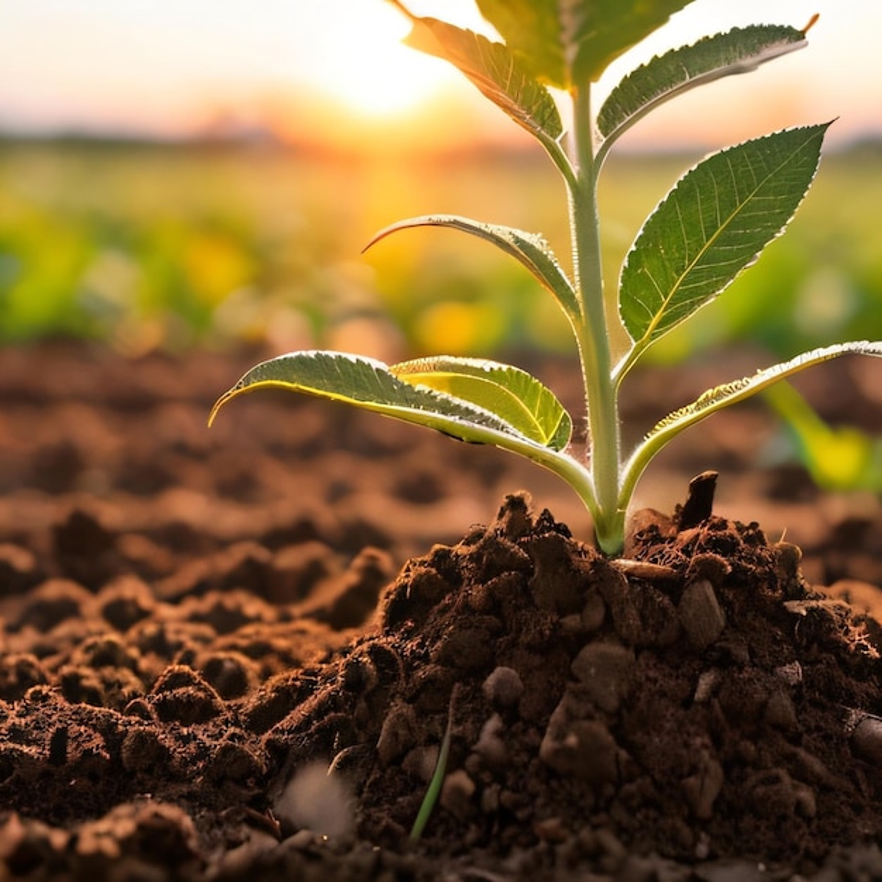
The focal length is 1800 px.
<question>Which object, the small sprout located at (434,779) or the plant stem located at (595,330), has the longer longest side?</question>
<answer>The plant stem, in real size.</answer>
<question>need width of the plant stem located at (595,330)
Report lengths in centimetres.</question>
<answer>About 1 centimeter across.</answer>
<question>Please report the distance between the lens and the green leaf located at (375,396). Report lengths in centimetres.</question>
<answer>49 centimeters.</answer>
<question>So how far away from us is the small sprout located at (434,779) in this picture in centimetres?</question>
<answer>Approximately 46 centimeters.</answer>
